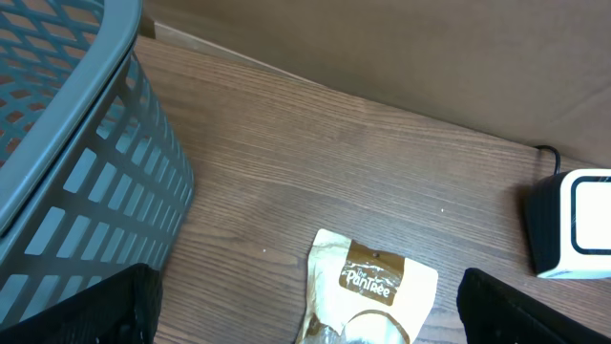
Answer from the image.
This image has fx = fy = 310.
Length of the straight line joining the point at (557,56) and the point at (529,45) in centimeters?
3.2 cm.
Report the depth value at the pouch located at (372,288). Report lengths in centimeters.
35.7 cm.
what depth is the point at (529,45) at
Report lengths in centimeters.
31.9 cm.
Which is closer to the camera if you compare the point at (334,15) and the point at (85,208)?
The point at (85,208).
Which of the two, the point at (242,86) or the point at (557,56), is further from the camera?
The point at (242,86).
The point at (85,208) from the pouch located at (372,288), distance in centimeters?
29.3 cm.
